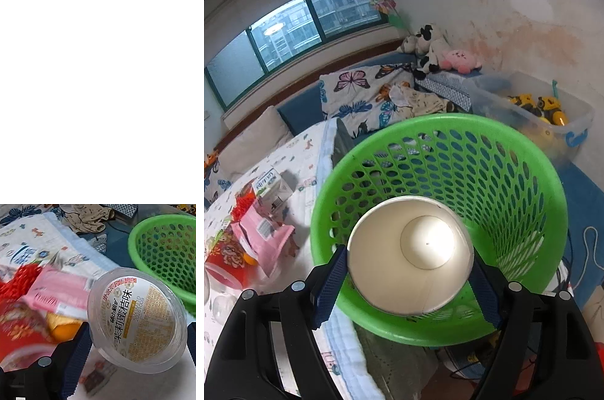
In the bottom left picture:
- I need the actual distance from the basket at (169,251) to the red cup at (18,330), not the on-screen one. Use centimetres. Digits only.
= 41
- How far would I have to move to get from point (73,269) to the pink wrapper at (60,290) in a straight line? Use centimetres. Digits only.
= 12
- Depth-wise, the red cup at (18,330) or point (58,217): which comes first?
= red cup at (18,330)
- Ranking the pink wrapper at (60,290) and the basket at (169,251) by distance from the camera, which comes out farther?
= basket
- From this vantage point, how far off is point (39,224)? Use centimetres. Digits only.
= 46
